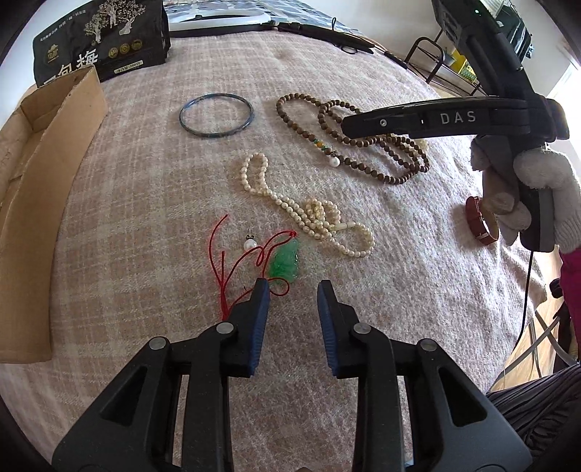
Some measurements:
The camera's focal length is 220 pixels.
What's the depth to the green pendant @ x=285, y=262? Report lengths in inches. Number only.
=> 5.4
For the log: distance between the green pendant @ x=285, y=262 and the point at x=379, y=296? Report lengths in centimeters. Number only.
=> 6.9
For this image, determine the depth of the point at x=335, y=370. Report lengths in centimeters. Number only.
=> 6.5
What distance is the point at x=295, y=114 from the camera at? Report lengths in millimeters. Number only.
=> 198
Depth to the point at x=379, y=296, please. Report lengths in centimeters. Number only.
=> 14.1
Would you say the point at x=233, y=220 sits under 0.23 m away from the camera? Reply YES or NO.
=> YES
